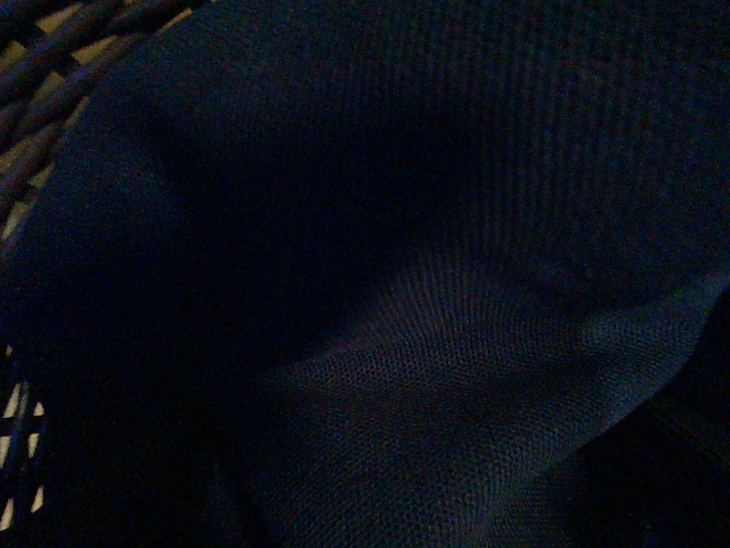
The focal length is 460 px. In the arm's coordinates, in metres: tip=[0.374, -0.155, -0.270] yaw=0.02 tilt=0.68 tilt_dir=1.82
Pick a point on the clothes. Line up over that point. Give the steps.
Clothes: at (432, 343)
Spot straight below the gripper: (401, 381)
Offset right in the picture ≈ 0.008 m
Offset up in the picture ≈ 0.009 m
Picture right, in the arm's axes = (cos(yaw), sin(yaw)) = (cos(0.02), sin(0.02)) = (1.000, 0.020)
Picture up, in the arm's axes = (-sin(yaw), cos(yaw)) = (-0.020, 1.000)
Move = offset right × picture right + offset up × picture up = 0.008 × (1.000, 0.020) + 0.009 × (-0.020, 1.000) = (0.008, 0.009) m
Goal = tip + move = (0.374, -0.155) + (0.008, 0.009) = (0.382, -0.146) m
Distance to move = √(0.008² + 0.009²) = 0.012 m
Lined up before the move (within 0.02 m)? 0.012 < 0.02, so yes
